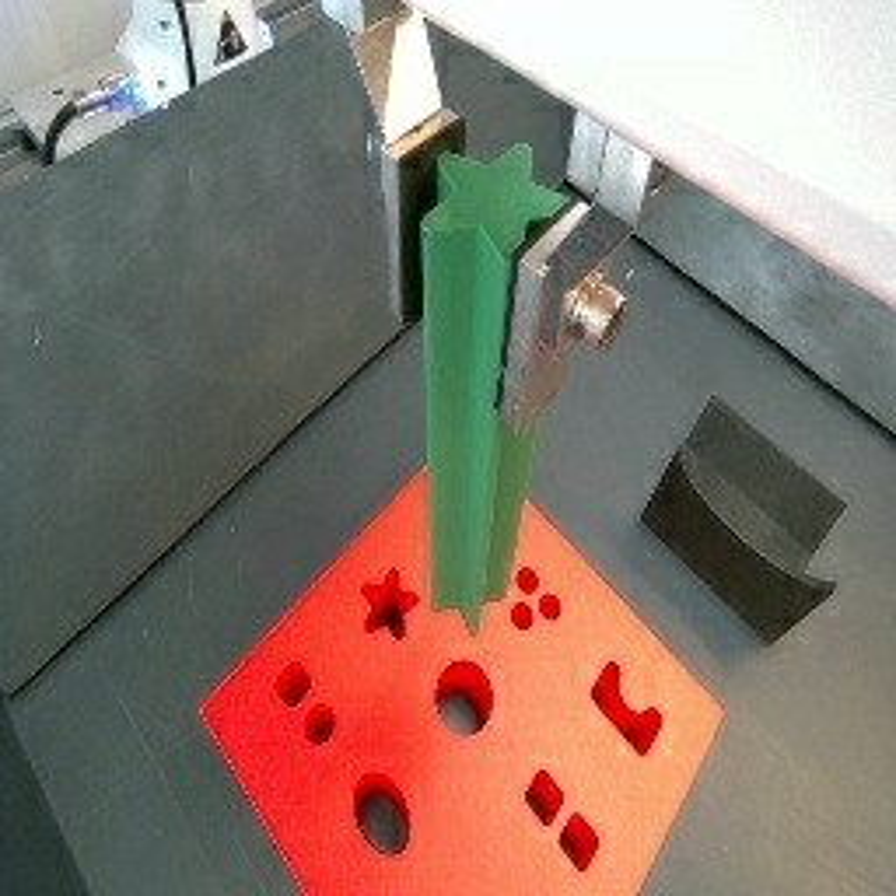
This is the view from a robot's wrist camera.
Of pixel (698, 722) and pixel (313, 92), pixel (313, 92) is higher.
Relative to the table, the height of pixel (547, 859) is 5.1 centimetres.
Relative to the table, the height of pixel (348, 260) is 6.1 centimetres.
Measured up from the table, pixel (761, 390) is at 0.0 centimetres.
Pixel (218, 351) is 6.4 centimetres above the table.
